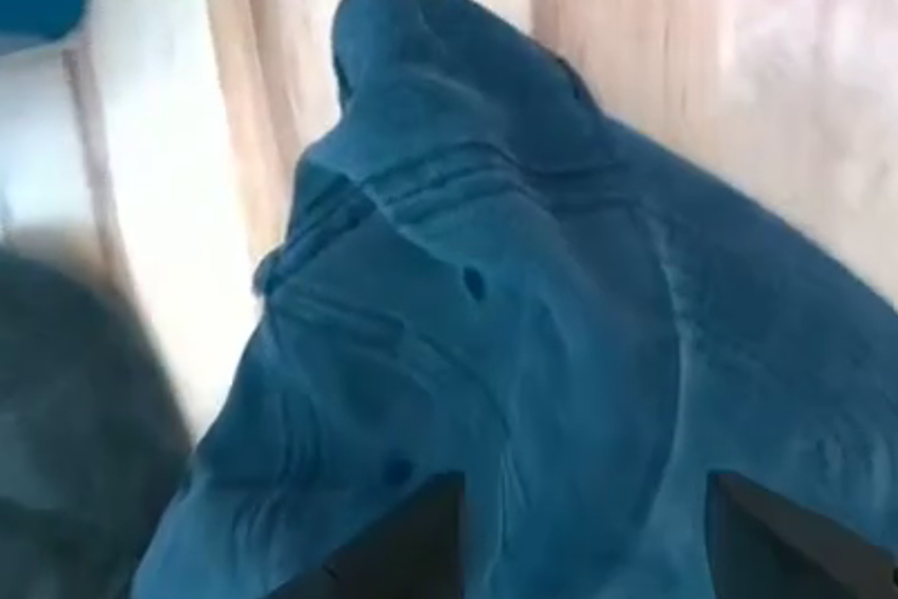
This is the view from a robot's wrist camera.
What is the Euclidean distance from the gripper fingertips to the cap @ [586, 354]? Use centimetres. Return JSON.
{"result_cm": 5.1}
